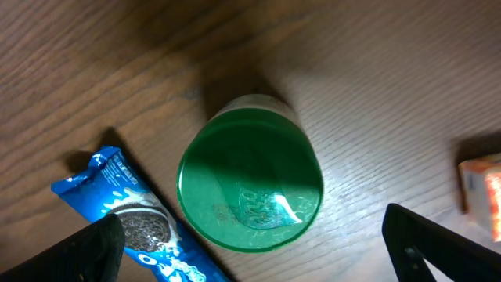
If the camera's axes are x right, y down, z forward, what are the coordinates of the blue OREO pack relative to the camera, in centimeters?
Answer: [-10.4, 3.7, 18.4]
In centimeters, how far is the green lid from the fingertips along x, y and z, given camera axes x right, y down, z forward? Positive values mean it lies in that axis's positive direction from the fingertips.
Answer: [0.2, -1.5, 1.5]
